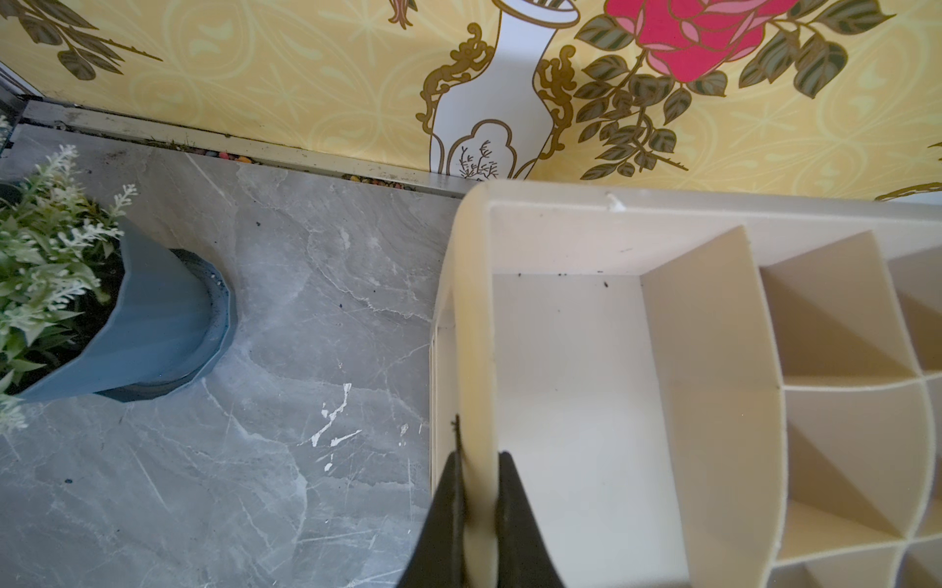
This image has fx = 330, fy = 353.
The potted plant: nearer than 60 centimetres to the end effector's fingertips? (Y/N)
Y.
